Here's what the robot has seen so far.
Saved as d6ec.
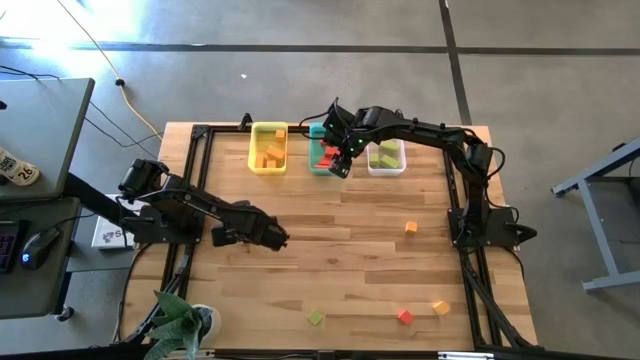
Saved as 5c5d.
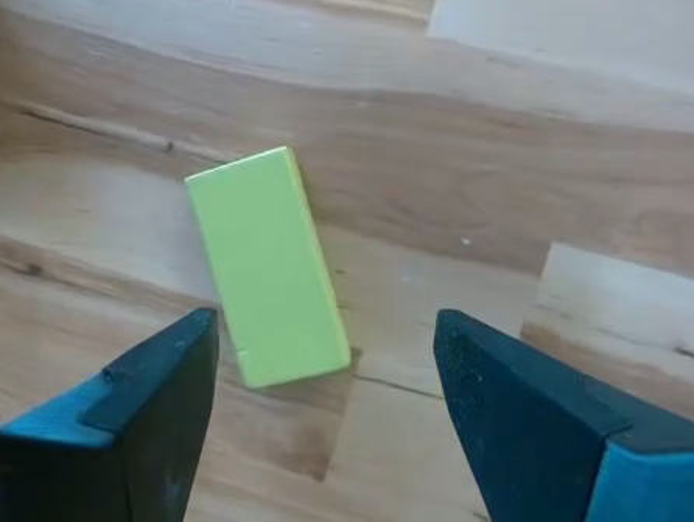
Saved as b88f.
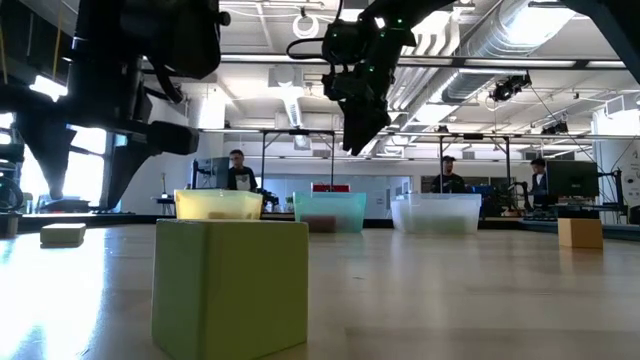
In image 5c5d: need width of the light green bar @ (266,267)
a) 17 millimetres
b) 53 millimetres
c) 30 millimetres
c
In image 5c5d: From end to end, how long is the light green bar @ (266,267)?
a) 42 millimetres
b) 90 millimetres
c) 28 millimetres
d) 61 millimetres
d
